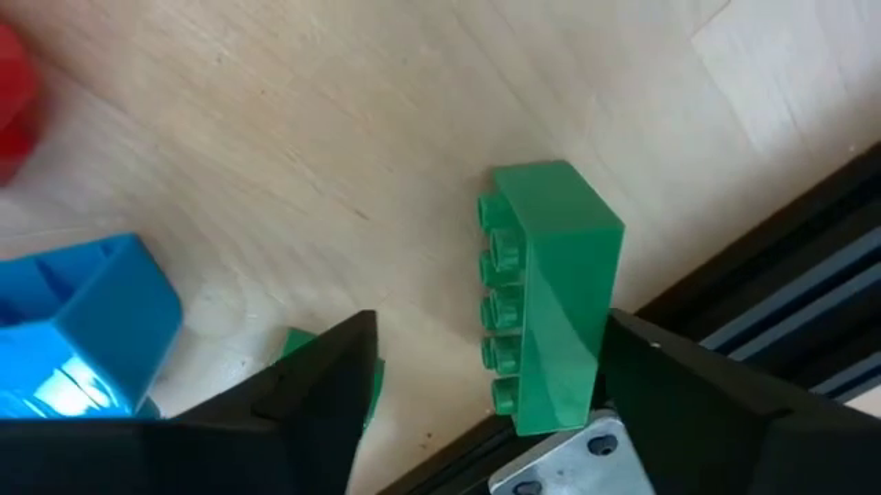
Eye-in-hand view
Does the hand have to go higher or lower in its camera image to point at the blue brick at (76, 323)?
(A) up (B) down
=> A
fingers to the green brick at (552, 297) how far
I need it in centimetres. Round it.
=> 2 centimeters
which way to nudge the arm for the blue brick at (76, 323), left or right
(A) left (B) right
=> A
